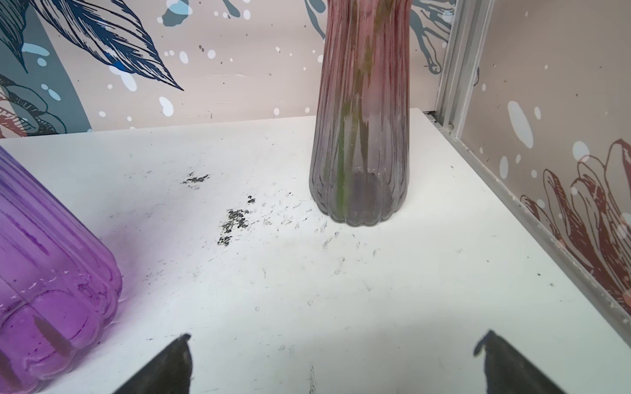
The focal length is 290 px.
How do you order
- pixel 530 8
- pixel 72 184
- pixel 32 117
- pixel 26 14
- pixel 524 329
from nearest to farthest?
pixel 524 329
pixel 530 8
pixel 72 184
pixel 26 14
pixel 32 117

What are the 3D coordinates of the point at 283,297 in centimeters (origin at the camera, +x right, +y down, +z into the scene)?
(-2.4, 7.3, 23.7)

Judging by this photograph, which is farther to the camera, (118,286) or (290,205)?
(290,205)

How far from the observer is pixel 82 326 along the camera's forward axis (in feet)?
0.65

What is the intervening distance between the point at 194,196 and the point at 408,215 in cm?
23.2

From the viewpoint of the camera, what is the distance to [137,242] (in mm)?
288

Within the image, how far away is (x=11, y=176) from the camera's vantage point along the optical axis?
0.17 metres

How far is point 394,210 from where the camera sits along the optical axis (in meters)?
0.28

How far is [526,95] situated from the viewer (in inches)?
12.93

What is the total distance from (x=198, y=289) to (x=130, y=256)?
0.260 ft

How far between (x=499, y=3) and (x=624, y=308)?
356 millimetres

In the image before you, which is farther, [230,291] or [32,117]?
[32,117]

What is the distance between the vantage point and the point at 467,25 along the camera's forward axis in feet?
1.32

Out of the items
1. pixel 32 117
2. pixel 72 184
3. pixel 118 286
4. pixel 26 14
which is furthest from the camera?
pixel 32 117

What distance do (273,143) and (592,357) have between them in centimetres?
37.3

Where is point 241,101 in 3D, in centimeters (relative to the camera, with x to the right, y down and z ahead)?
(-11.4, -14.3, 46.9)

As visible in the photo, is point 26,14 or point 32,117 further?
point 32,117

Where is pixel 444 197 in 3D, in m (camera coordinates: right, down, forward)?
(0.142, 0.001, 0.311)

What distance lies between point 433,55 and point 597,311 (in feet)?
1.25

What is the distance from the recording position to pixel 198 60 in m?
0.43

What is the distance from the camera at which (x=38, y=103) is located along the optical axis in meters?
0.45

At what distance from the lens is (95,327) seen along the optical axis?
206mm

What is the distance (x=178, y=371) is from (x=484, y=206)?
304 mm
